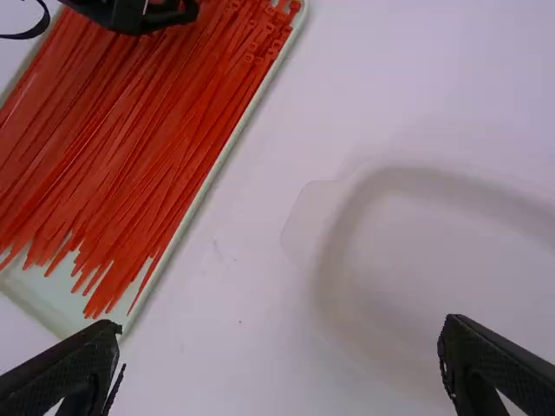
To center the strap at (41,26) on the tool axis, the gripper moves 26 cm left and 9 cm up.
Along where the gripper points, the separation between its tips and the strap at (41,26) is 35 cm.
